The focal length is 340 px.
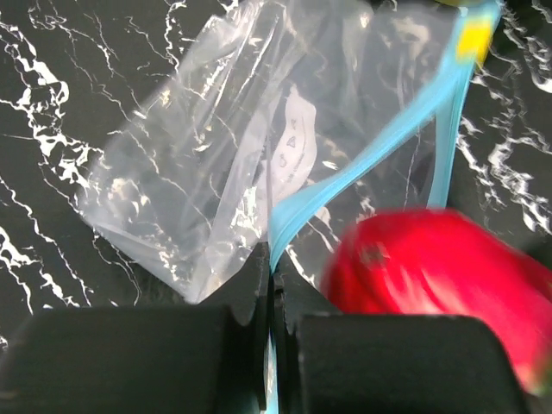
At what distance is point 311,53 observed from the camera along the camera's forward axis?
0.318 meters

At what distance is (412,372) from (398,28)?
0.353 meters

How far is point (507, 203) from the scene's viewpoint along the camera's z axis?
311 millimetres

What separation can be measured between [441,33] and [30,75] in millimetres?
400

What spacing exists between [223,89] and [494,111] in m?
0.256

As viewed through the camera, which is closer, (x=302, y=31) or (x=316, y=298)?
(x=316, y=298)

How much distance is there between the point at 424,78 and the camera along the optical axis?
0.314 metres

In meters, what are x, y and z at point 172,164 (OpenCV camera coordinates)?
(-0.102, -0.045, 0.326)

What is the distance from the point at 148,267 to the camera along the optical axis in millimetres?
329

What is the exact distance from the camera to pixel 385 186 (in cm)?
31.8

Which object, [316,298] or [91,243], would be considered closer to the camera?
[316,298]

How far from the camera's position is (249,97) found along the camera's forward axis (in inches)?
12.67

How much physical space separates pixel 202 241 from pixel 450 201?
23.9 cm

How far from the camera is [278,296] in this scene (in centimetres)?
9.6

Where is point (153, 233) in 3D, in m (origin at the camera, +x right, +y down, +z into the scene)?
(-0.121, 0.023, 0.328)

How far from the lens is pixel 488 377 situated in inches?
1.24

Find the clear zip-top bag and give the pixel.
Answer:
[207,156]
